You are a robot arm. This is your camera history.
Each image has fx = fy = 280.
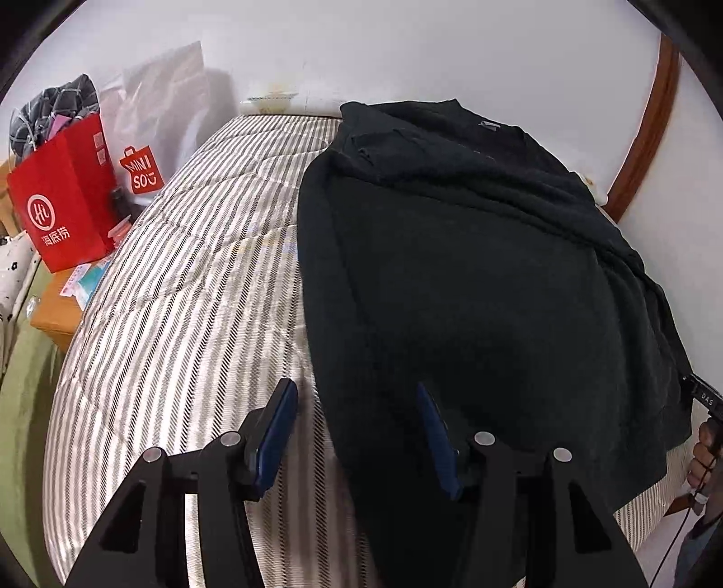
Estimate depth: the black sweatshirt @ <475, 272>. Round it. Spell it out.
nineteen centimetres
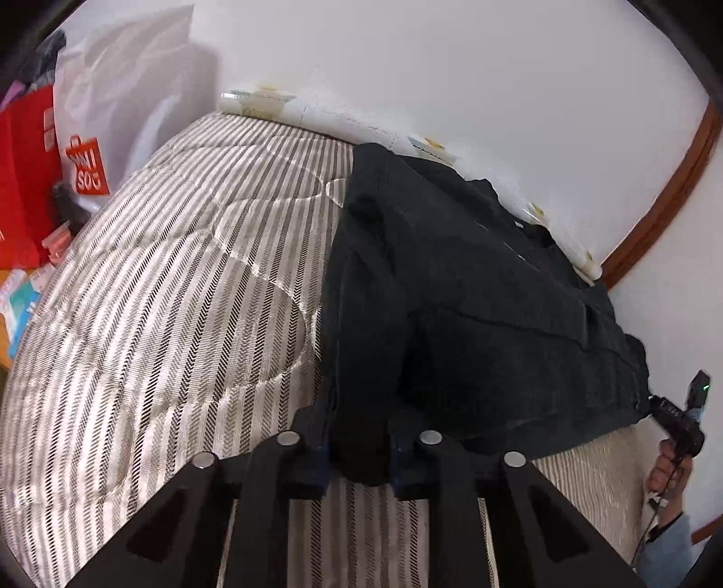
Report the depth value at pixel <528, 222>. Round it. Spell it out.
forty-one centimetres
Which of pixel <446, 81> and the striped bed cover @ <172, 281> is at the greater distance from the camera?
pixel <446, 81>
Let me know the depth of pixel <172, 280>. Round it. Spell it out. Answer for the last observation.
twelve centimetres
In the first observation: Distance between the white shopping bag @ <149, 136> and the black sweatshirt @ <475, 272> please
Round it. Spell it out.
fifty centimetres
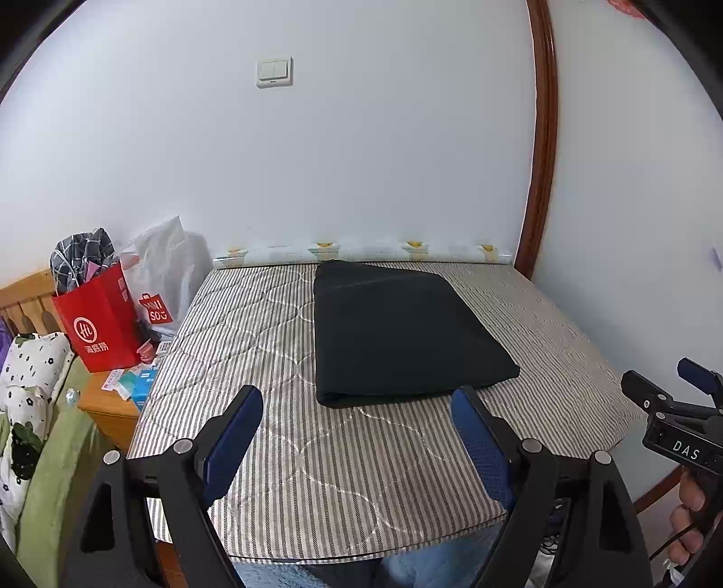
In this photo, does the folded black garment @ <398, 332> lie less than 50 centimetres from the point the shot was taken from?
yep
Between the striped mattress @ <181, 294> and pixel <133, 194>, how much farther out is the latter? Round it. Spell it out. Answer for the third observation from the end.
twenty-one centimetres
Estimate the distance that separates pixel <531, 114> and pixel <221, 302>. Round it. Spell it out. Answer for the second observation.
fifty-one centimetres
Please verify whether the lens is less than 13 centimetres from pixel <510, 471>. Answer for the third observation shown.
yep
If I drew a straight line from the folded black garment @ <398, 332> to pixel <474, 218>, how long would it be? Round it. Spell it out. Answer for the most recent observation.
fifty-three centimetres
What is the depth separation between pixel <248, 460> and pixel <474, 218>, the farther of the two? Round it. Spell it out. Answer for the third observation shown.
forty-five centimetres
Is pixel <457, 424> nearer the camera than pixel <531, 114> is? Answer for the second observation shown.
yep
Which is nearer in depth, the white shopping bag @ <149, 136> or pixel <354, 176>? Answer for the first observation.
pixel <354, 176>
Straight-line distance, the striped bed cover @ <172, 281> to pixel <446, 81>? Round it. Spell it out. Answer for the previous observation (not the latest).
forty-two centimetres
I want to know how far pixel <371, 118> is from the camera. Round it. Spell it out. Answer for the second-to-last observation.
thirty-two centimetres
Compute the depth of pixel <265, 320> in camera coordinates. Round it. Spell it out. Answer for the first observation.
fifteen centimetres
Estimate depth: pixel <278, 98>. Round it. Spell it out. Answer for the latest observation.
fifty centimetres
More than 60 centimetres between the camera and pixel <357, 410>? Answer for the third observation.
nope
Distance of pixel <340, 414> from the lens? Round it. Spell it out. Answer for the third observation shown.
thirty-three centimetres
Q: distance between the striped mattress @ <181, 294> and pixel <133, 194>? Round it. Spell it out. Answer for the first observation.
forty-three centimetres
